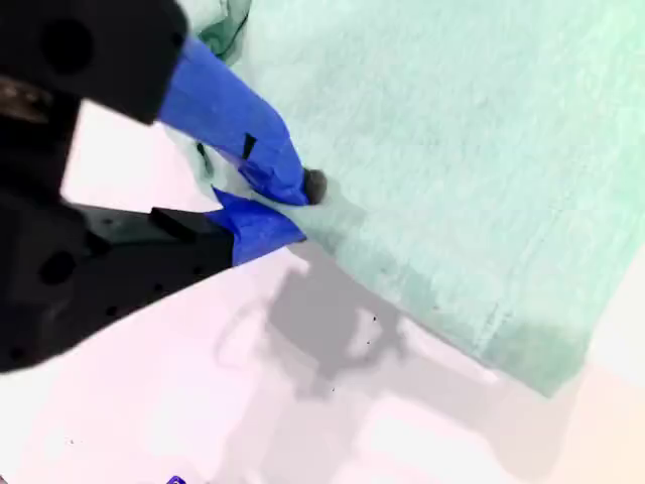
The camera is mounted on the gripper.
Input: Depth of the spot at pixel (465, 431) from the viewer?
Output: 10.7cm.
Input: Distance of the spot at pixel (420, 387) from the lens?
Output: 11.5cm.
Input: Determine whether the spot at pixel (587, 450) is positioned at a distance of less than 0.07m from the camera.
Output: No.
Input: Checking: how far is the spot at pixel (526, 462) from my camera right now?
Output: 9.6cm.
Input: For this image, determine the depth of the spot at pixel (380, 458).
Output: 12.2cm.
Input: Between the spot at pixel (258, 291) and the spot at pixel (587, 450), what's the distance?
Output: 11.4cm.
